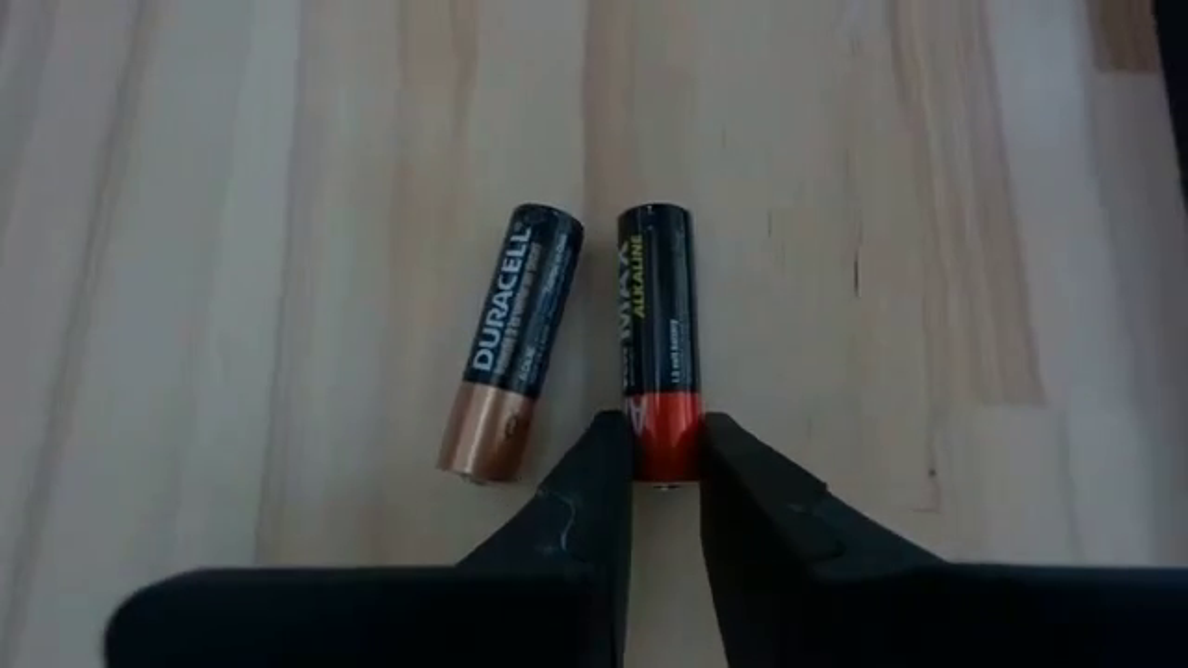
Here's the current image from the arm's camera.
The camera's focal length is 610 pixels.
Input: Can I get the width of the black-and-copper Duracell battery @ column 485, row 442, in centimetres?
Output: 1.3 cm.
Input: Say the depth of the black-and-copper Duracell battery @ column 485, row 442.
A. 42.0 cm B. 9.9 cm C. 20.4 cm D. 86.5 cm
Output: B
